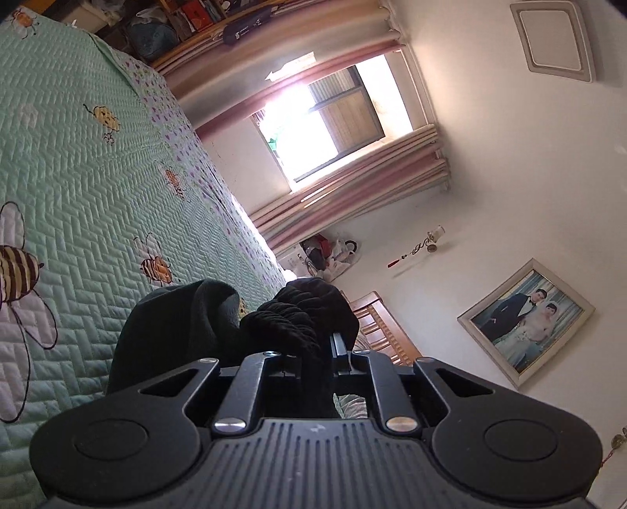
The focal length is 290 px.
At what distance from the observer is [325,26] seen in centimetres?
184.5

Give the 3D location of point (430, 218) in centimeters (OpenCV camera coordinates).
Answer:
(120.3, -55.3, 291.6)

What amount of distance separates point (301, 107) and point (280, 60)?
821 mm

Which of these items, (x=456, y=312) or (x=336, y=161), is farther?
(x=336, y=161)

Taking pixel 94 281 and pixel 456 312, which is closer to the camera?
pixel 94 281

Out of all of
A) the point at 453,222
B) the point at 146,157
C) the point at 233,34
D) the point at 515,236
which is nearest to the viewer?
the point at 146,157

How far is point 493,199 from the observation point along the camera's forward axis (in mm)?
2472

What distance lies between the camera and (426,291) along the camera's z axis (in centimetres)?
229.9

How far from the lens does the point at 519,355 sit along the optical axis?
1.520 meters

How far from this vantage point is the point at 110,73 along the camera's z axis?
1.682 ft

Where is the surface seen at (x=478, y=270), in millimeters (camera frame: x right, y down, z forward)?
(1345, 1, 2177)

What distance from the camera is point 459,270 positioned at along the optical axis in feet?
7.487

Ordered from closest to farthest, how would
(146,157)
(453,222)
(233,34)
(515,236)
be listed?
(146,157) → (233,34) → (515,236) → (453,222)

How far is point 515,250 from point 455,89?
1.525m

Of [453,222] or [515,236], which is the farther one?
[453,222]

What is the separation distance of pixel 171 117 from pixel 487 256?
2486mm

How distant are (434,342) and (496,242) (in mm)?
1147

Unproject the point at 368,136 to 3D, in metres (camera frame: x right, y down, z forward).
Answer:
(0.630, -1.634, 3.268)

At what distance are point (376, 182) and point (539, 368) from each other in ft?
7.328

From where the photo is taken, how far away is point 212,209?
100.9 cm

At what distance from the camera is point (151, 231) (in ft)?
1.529

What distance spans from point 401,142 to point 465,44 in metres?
1.254

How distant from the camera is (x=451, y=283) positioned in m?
2.234
